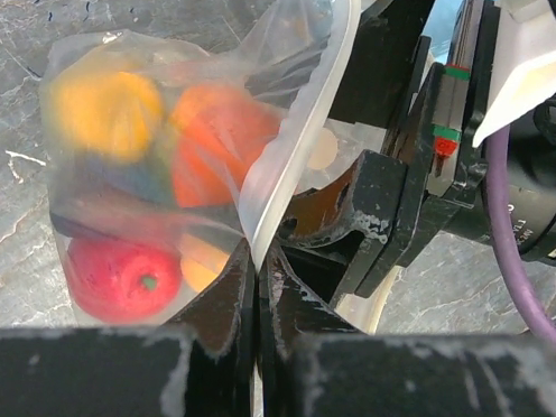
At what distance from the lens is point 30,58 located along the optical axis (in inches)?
12.07

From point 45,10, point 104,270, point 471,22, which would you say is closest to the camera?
point 471,22

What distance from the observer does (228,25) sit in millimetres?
347

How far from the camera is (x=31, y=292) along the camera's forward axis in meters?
0.326

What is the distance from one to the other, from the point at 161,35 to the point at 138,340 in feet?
1.121

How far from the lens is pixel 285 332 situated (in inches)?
2.93

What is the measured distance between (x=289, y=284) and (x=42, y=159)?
0.935ft

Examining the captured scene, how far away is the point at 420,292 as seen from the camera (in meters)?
0.434

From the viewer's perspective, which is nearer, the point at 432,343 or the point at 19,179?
the point at 432,343

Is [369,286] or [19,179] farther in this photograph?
[19,179]

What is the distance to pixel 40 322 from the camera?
0.331 meters

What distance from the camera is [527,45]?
106 mm

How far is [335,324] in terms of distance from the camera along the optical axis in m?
0.079

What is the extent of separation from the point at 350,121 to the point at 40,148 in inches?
9.06

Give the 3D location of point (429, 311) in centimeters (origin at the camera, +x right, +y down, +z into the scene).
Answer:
(15.0, 10.1, 44.0)

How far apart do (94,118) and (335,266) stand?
204 millimetres

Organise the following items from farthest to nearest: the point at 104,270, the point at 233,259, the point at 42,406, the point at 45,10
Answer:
the point at 45,10 → the point at 104,270 → the point at 233,259 → the point at 42,406

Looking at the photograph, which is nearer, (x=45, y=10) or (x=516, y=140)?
(x=516, y=140)

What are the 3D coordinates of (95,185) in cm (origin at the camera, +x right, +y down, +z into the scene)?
(-12.1, -1.5, 28.7)

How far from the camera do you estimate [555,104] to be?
0.468ft

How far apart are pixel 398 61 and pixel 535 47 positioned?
0.093 m

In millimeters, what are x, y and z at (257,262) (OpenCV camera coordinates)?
(-6, 15, 118)
